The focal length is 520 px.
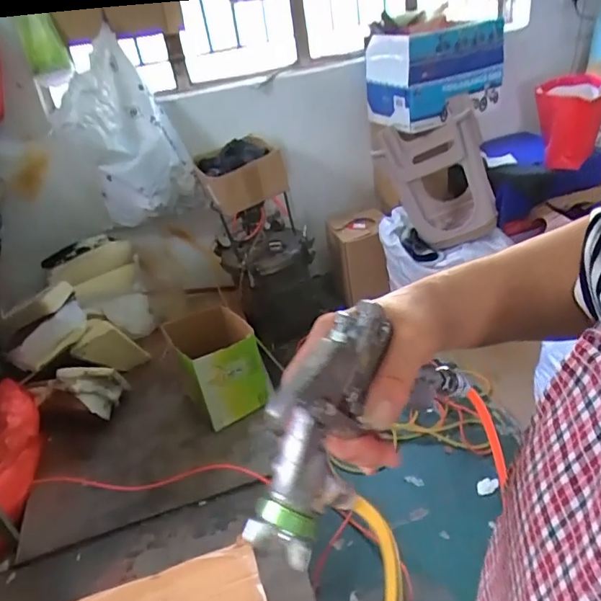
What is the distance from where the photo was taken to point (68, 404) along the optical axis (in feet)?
5.148

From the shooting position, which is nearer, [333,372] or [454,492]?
[333,372]

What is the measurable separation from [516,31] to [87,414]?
7.786ft

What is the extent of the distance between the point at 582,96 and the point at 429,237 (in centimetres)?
85.5

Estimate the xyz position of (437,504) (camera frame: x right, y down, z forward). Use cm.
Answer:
(37.4, 55.6, 140.2)

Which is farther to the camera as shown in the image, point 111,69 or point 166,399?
point 166,399

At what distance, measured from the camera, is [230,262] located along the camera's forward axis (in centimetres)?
201.0

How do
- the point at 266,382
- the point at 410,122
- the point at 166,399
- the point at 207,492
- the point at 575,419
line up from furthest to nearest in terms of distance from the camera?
the point at 410,122 → the point at 166,399 → the point at 266,382 → the point at 207,492 → the point at 575,419

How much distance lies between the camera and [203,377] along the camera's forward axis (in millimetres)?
1455

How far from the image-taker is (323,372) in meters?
0.256

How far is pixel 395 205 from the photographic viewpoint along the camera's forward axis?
2005 mm

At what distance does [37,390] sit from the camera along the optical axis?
5.079ft

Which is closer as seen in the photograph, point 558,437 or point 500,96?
point 558,437

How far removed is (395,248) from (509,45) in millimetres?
1074

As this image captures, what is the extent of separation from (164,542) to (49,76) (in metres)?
1.399

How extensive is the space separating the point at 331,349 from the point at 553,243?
233 mm

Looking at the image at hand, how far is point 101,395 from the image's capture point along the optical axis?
1589mm

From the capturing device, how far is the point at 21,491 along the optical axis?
53.87 inches

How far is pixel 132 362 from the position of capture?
179.4cm

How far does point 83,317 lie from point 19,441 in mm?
427

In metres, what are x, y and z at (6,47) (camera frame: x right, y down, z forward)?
(-0.858, -0.736, 1.502)

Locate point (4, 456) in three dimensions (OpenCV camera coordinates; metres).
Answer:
(-0.784, 0.413, 1.365)

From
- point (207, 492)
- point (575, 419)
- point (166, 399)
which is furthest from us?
point (166, 399)
